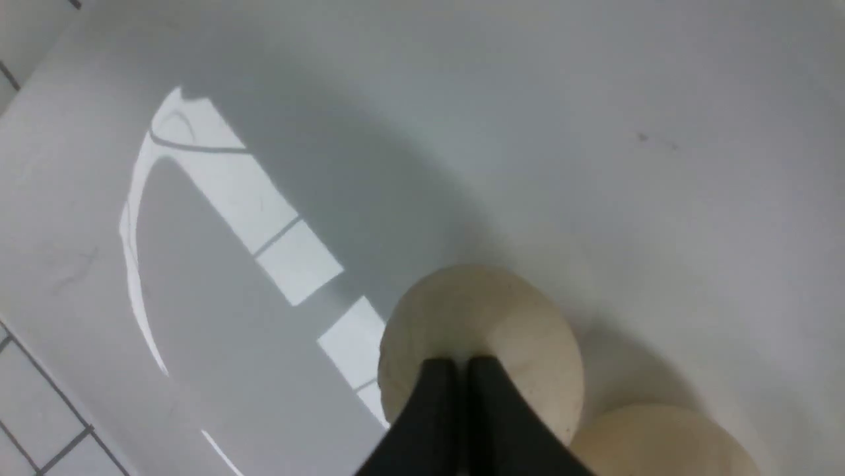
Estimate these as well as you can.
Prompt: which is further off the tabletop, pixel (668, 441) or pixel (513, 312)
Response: It's pixel (513, 312).

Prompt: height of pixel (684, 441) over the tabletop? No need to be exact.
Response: Its height is 0.02 metres.

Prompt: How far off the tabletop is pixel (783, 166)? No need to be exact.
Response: Its height is 0.00 metres.

